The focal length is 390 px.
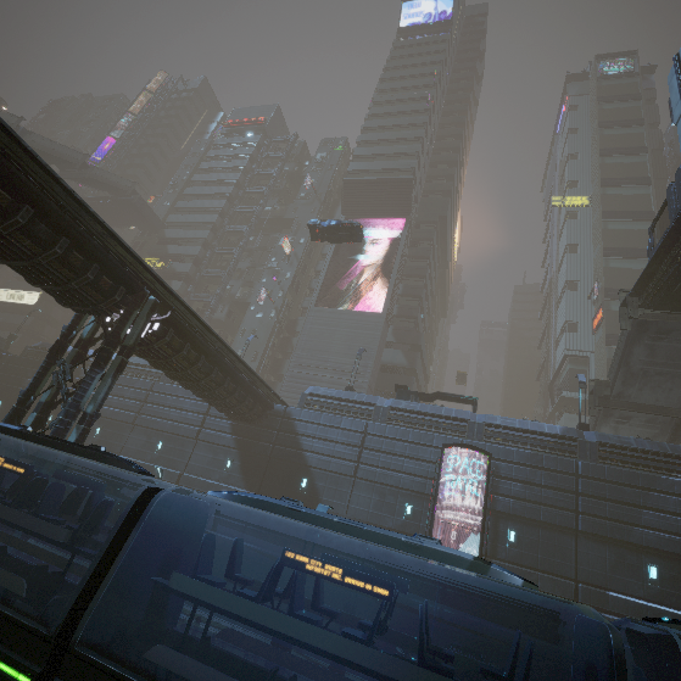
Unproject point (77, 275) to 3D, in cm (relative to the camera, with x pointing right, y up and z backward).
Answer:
(-938, 230, -1395)

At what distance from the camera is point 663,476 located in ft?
65.4

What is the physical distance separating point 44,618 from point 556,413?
160ft

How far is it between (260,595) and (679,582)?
2170 centimetres

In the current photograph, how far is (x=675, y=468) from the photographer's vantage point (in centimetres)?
2035

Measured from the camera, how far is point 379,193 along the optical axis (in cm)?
4970

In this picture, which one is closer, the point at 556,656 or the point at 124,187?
the point at 556,656

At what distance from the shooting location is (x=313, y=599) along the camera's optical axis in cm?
733

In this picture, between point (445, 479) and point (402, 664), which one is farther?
point (445, 479)

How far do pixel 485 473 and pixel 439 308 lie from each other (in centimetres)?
4943

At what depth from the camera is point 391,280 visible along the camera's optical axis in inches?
1759

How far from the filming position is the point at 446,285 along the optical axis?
66175mm

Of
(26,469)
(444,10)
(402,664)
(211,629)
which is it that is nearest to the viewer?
(402,664)

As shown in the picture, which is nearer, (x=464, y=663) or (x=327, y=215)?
(x=464, y=663)

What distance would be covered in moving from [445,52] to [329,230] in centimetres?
5026

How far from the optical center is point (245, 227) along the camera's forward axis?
55.3 metres

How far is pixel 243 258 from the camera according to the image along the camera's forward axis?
55255 mm

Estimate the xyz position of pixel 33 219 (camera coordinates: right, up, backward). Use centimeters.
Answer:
(-956, 375, -1221)

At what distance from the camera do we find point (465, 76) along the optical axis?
66.1 meters

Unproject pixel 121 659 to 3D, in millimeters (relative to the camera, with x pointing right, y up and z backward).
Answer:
(-4219, -6142, -7419)

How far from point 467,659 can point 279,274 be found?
48186 mm

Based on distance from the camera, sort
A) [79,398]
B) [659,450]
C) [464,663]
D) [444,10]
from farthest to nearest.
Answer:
[444,10]
[659,450]
[79,398]
[464,663]

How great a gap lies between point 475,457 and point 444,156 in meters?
49.0
